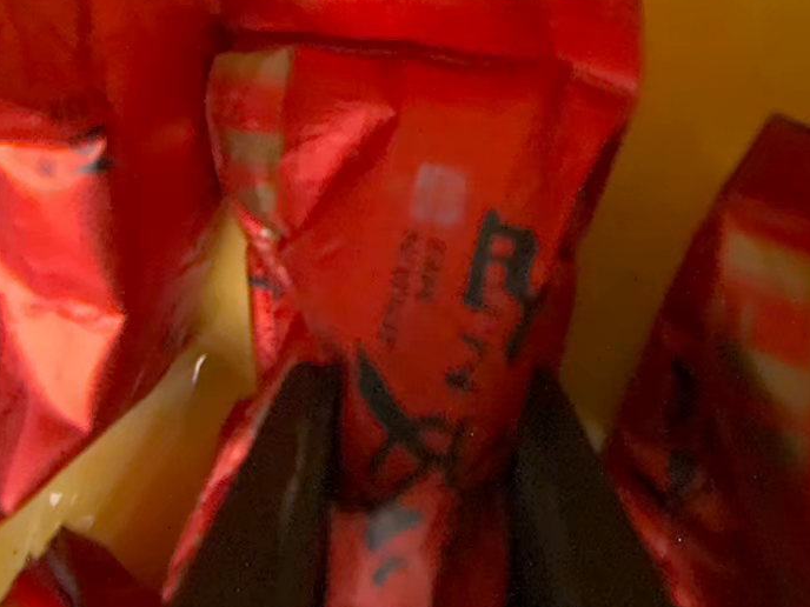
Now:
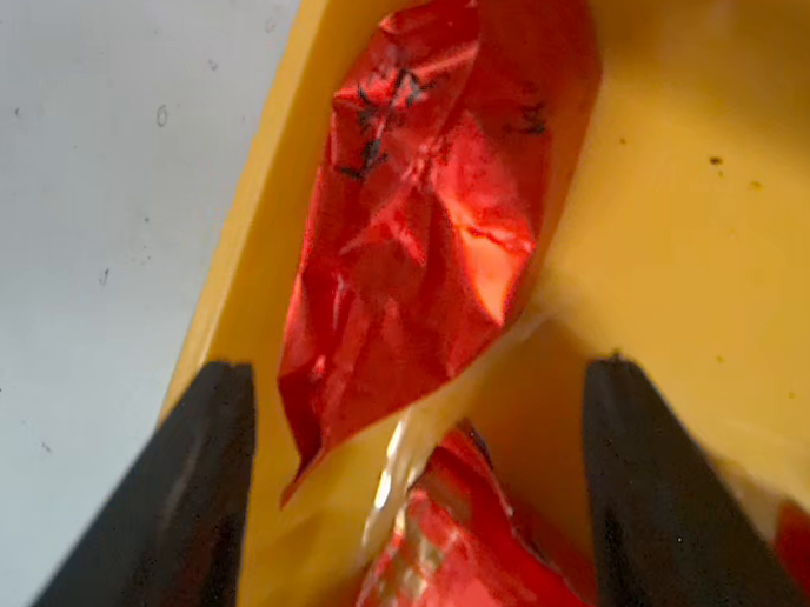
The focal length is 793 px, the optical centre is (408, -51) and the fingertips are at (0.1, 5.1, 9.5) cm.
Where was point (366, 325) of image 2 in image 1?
out of view
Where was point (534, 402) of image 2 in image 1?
[192, 469]
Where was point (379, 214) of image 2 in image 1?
out of view
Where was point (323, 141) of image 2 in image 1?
out of view
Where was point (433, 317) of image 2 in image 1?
out of view
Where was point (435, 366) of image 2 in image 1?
out of view
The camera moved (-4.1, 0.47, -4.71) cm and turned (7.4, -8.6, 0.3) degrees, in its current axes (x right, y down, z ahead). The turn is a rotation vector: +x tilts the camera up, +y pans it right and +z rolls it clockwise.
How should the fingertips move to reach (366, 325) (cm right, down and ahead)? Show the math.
Match in image 1: out of view, so can't triangulate
Depth by eye ≈ 13.0 cm
Right of the camera ≈ -0.7 cm
Down from the camera ≈ 5.8 cm
From the fingertips = (right, down, depth) - fingertips = (-0.7, 5.8, 13.0) - (0.1, 5.1, 9.5) = (-0.8, 0.7, 3.5) cm
Between the fingers? no
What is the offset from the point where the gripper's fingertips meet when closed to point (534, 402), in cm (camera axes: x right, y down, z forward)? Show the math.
Match in image 1: (192, 469)
Lens distortion: small
With the camera's turn undone = (192, 469) rotated by (-7.4, 8.6, -0.3) degrees = (304, 611)
Shift in x = 304 - 534 = -230 px
Pixels from centre = 304 - 408 = -104 px
Depth = (focal length × move right - pixels from centre × move ahead) / shift = (793 × (-4.1) - (-104) × (-4.71)) / (-230) = (-3251.3 - 489.84) / (-230) = -3741.14 / (-230) = 16.3 cm
Right of the camera ≈ 2.6 cm
Down from the camera ≈ 8.7 cm
From the fingertips = (right, down, depth) - fingertips = (2.6, 8.7, 16.3) - (0.1, 5.1, 9.5) = (2.5, 3.6, 6.8) cm
Between the fingers? no
